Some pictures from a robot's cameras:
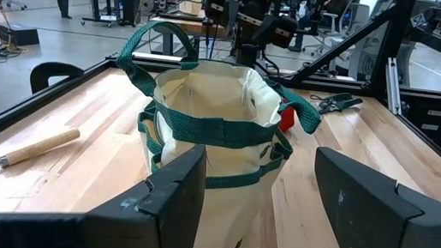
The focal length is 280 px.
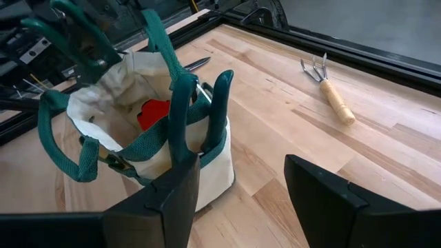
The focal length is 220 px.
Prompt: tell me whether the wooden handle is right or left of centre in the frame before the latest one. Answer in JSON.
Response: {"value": "left"}

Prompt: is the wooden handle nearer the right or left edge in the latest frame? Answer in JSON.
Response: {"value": "right"}

